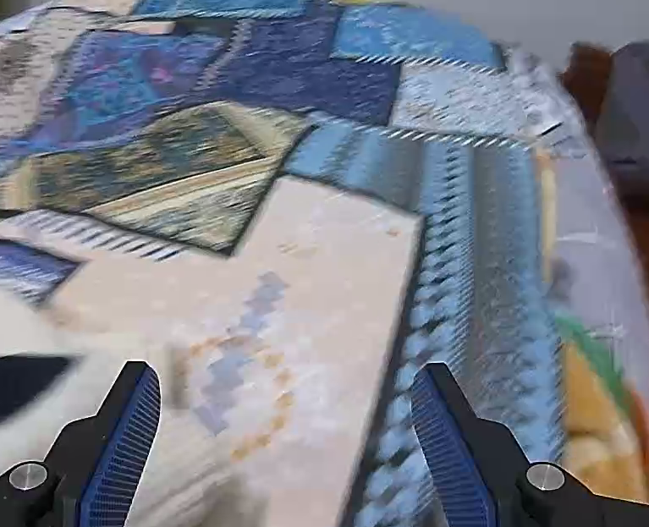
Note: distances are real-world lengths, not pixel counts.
> For the log: distance between the spot at pixel [637, 40] and the spot at pixel [432, 343]? Round it.
58 in
> Give the 3D distance separating the spot at pixel [297, 489] and the spot at pixel [160, 294]. Round it.
5 in
> From the camera, how far is the spot at pixel [395, 274]? Round it.
11 in
> Are the camera and the spot at pixel [297, 489] separated by more than 4 in? (Y/N)
Y
> Say the depth of the spot at pixel [570, 225]. Round it.
16 in
> Please estimate how far the spot at pixel [570, 225] lies from the spot at pixel [395, 274]. Round it.
9 in
> Guess how far the spot at pixel [637, 40] is from the lens. Round it.
48 in
> The spot at pixel [160, 294] — depth? Round it.
10 in
